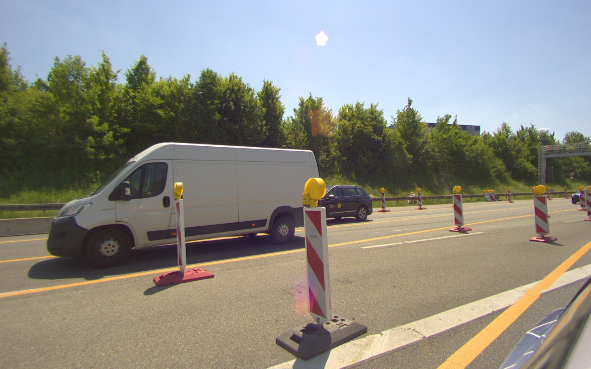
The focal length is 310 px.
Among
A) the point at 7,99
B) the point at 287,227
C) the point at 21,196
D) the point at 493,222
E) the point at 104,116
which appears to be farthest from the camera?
the point at 104,116

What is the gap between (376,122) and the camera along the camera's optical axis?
124 ft

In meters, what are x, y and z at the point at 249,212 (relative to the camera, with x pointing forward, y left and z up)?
(7.53, 1.04, -0.76)

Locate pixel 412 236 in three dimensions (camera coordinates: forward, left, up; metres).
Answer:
(9.27, -3.66, -1.61)

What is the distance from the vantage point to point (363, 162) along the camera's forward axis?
34389 mm

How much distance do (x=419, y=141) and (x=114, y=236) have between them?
128 ft

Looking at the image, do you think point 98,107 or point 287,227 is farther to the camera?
point 98,107

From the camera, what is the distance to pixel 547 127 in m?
63.2

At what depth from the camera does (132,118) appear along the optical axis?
25.9 meters

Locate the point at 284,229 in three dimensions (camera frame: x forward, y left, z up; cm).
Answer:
(810, 17, -125)

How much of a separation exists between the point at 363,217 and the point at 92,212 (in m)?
11.0

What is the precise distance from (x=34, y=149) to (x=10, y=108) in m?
3.14

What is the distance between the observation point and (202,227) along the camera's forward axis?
6.77m

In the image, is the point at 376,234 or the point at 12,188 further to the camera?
the point at 12,188

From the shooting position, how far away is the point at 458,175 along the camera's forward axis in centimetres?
4360

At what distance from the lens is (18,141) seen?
66.1ft

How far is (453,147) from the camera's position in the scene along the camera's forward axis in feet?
146

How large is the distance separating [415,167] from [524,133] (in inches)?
1592

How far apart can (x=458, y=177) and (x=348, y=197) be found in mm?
36013

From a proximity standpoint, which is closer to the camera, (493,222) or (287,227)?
(287,227)

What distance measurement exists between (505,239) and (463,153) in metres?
40.3

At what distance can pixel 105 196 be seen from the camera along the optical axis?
6.78 m

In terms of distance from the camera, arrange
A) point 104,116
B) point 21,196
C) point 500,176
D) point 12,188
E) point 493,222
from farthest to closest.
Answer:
point 500,176 → point 104,116 → point 12,188 → point 21,196 → point 493,222
